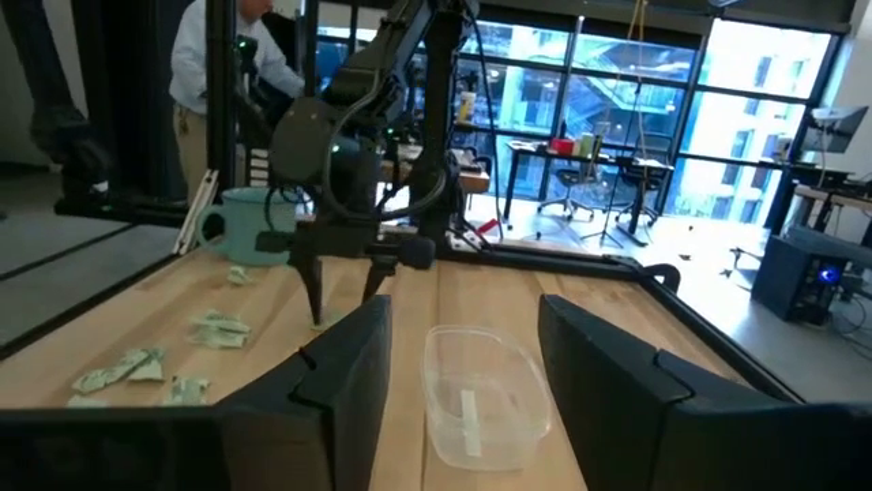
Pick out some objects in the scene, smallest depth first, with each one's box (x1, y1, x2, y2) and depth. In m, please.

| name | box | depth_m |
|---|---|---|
| crumpled green paper | [67, 396, 109, 408] | 0.332 |
| crumpled green paper | [164, 376, 210, 406] | 0.356 |
| crumpled green paper | [127, 348, 165, 382] | 0.372 |
| clear plastic container | [422, 326, 550, 471] | 0.395 |
| crumpled green paper | [188, 310, 252, 349] | 0.454 |
| crumpled green paper | [228, 266, 253, 286] | 0.586 |
| black computer tower | [751, 237, 847, 325] | 2.775 |
| computer monitor | [801, 106, 868, 154] | 3.229 |
| red container | [550, 139, 575, 155] | 3.683 |
| black desk | [503, 142, 620, 221] | 3.707 |
| office chair | [537, 162, 597, 221] | 3.766 |
| office chair | [614, 132, 672, 226] | 4.193 |

